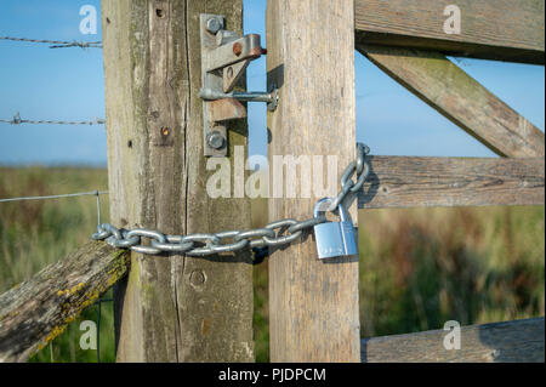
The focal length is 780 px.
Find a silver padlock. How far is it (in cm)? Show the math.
Pixel: (334, 233)
Endpoints: (324, 198), (340, 255)
Apparent size = sqrt((340 - 324)^2 + (255 - 198)^2) = 59 px
True size ≈ 6.2 cm
Depth = focal length * true size / apparent size = 780 * 6.2 / 59 = 82.0 cm
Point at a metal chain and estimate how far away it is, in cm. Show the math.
Pixel: (234, 238)
Endpoints: (91, 238), (360, 187)
Apparent size = sqrt((360 - 91)^2 + (238 - 187)^2) = 274 px
True size ≈ 28.3 cm
Depth = focal length * true size / apparent size = 780 * 28.3 / 274 = 80.6 cm
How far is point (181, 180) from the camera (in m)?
0.798
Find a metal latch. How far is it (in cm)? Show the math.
Pixel: (225, 79)
Endpoints: (222, 16), (223, 154)
Apparent size = sqrt((223 - 222)^2 + (154 - 16)^2) = 138 px
True size ≈ 14.2 cm
Depth = focal length * true size / apparent size = 780 * 14.2 / 138 = 80.3 cm
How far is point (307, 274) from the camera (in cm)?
83.6
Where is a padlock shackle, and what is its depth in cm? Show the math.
Pixel: (330, 200)
Endpoints: (314, 205), (350, 215)
Apparent size = sqrt((350 - 314)^2 + (215 - 205)^2) = 37 px
True size ≈ 3.9 cm
Depth = focal length * true size / apparent size = 780 * 3.9 / 37 = 82.2 cm
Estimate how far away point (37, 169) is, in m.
1.165
